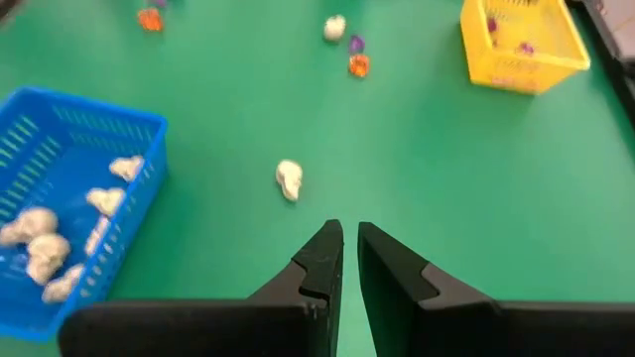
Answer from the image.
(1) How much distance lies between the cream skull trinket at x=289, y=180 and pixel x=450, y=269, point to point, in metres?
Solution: Approximately 0.154 metres.
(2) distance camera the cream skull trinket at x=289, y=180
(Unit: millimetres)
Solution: Approximately 269 millimetres.
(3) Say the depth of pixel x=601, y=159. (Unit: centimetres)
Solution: Approximately 35.3 centimetres.
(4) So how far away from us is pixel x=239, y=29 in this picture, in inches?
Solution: Approximately 14.8 inches.
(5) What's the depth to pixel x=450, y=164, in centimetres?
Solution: Approximately 32.1 centimetres.
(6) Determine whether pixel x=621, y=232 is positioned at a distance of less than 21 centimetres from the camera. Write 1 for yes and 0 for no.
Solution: 0
